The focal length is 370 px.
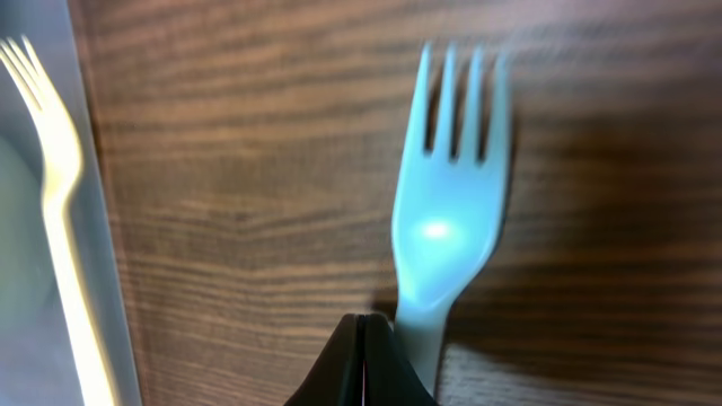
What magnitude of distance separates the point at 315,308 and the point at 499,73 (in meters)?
0.082

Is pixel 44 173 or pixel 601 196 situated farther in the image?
pixel 44 173

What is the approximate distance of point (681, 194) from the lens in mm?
71

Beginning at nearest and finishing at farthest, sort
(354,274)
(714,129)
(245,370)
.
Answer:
(714,129), (354,274), (245,370)

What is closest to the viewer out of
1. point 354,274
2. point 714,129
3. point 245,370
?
point 714,129

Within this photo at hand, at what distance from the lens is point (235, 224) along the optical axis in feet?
0.394

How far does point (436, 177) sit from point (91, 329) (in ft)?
0.492

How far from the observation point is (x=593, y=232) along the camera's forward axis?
0.258 ft

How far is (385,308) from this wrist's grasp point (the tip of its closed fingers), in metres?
0.013

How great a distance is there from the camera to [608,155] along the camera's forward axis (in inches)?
2.95

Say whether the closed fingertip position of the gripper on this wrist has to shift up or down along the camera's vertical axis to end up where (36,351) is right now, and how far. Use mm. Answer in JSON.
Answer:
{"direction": "down", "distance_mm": 43}

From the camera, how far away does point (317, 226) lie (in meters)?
0.107

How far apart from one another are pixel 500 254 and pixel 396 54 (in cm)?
5.4

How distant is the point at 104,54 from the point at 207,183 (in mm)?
63

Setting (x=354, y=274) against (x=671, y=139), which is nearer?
(x=671, y=139)

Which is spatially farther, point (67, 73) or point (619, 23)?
point (67, 73)

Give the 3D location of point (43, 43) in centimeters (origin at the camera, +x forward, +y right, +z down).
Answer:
(13.7, -11.9, -6.0)

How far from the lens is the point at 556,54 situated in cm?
7.5

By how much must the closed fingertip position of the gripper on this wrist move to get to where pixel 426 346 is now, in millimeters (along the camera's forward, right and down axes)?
(4, 19, 4)

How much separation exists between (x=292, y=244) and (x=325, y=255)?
0.011m

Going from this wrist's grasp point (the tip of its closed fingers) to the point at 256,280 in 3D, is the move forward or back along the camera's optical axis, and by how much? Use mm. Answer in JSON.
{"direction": "forward", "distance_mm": 26}

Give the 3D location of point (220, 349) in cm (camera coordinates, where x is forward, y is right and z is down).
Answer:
(13.5, -5.1, 5.5)

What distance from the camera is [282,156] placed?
108mm

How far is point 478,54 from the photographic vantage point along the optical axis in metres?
0.081

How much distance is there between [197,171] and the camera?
0.402ft

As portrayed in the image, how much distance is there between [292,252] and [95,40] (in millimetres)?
107

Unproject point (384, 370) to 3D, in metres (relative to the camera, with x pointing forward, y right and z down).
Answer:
(0.064, 0.005, 0.030)
